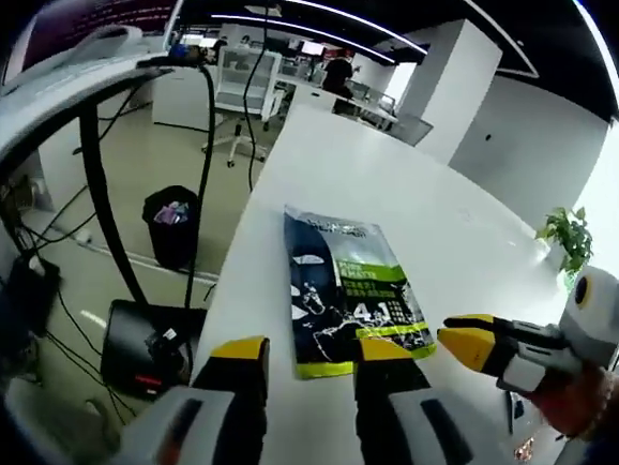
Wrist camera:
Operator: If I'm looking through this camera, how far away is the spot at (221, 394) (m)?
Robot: 0.058
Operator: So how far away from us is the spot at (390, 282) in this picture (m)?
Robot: 0.195
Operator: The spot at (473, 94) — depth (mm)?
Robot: 1880
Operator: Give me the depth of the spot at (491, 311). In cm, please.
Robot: 21.3
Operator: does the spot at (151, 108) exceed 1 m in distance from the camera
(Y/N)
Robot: Y
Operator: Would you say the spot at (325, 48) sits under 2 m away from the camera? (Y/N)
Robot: N
